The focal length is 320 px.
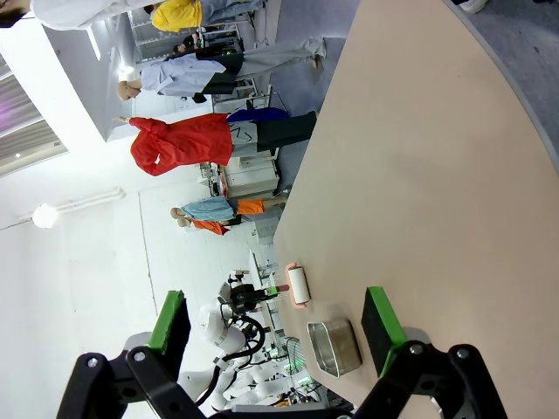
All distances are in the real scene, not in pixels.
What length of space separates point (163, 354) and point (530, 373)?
285 millimetres

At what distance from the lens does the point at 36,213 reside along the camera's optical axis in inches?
154.39

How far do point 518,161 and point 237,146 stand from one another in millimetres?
2326

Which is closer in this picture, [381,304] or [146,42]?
[381,304]

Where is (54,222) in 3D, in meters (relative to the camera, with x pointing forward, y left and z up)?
(4.299, 3.725, -0.124)

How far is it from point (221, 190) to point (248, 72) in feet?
8.489

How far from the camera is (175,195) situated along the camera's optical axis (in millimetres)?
5005

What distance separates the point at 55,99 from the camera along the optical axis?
2617 millimetres

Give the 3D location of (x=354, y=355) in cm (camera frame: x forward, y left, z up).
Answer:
(58.4, -14.7, -28.3)

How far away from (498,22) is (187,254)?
15.540ft

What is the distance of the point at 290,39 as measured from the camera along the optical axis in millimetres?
2831

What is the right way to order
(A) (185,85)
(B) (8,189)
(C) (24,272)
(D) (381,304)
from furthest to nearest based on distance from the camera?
(C) (24,272)
(B) (8,189)
(A) (185,85)
(D) (381,304)

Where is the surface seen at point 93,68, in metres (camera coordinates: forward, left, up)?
(3.070, 2.250, 1.759)

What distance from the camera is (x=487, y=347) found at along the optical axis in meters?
0.243

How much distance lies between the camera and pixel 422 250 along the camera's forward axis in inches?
13.40

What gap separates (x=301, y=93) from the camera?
2.925 m

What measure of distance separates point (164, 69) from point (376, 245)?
6.526 ft

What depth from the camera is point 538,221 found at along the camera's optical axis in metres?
0.179

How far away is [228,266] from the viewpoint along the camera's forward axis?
4.864m

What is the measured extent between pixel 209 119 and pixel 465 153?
2.338 m

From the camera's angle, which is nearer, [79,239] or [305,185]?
[305,185]

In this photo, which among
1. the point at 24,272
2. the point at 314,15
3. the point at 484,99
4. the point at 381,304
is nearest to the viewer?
the point at 381,304

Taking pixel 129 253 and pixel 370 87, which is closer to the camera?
pixel 370 87
